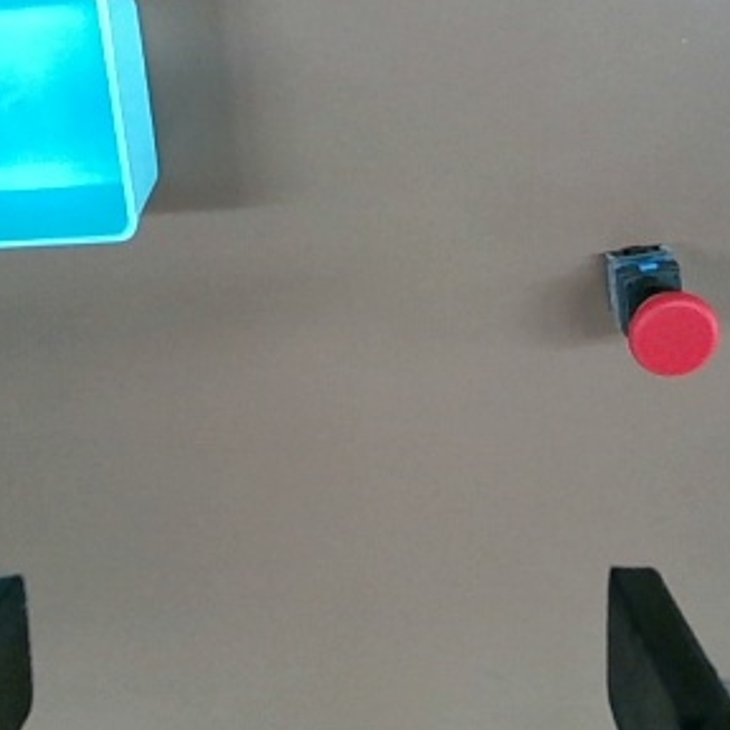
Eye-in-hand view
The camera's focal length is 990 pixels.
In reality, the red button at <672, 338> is 4 cm wide.
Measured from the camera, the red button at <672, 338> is 42 cm away.
